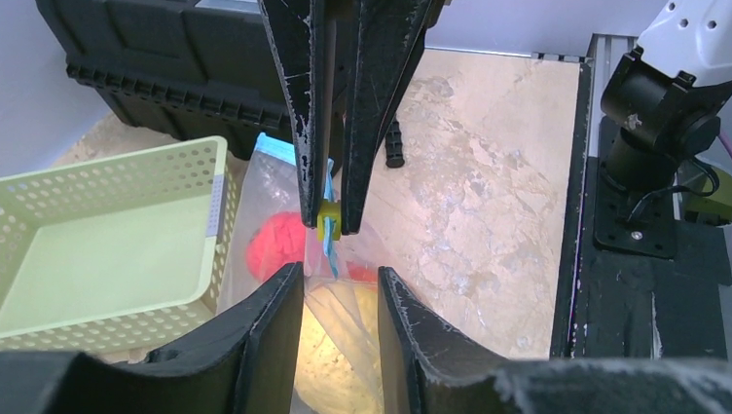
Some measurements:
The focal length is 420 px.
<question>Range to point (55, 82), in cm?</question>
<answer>Close to 61.9 centimeters.</answer>
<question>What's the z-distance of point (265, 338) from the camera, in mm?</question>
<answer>About 88 millimeters from the camera.</answer>
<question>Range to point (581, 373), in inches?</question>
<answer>That's 1.3 inches.</answer>
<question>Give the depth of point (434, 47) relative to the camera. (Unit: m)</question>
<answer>It's about 0.740 meters away.</answer>
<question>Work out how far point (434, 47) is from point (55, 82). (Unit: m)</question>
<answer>Roughly 0.608 meters in a straight line.</answer>
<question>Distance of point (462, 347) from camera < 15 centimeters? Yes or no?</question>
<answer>yes</answer>
